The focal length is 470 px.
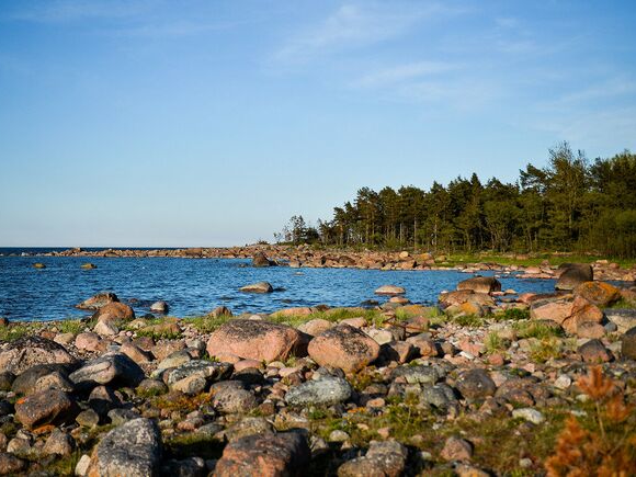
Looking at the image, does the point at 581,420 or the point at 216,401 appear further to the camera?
the point at 216,401

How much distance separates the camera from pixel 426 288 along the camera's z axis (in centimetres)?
4240

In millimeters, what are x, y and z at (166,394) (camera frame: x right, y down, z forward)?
(-3472, 3559, 10669)

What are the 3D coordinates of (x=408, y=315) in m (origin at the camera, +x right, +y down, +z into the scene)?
(4.11, 3.50, 21.50)

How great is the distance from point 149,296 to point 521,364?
3390 centimetres

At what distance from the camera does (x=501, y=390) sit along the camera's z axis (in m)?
9.25

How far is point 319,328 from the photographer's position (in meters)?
16.8

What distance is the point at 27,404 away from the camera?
889cm

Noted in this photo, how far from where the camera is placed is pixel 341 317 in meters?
21.4

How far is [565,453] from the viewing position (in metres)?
4.70

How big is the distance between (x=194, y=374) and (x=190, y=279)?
4752 cm

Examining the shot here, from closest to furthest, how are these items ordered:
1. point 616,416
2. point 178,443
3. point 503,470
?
1. point 616,416
2. point 503,470
3. point 178,443

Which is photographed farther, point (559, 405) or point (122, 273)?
point (122, 273)

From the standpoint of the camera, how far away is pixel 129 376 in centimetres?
1143

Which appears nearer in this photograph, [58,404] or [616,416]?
[616,416]

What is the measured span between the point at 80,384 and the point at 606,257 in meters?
70.3

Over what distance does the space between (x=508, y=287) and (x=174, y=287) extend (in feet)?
103

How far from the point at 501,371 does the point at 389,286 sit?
28.7m

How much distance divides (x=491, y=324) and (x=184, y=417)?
13.1 m

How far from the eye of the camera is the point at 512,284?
44.6 meters

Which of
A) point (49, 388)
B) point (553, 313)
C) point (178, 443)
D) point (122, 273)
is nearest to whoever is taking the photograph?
point (178, 443)

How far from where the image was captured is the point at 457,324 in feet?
61.3

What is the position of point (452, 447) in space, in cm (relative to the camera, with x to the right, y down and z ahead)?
(196, 307, 693)
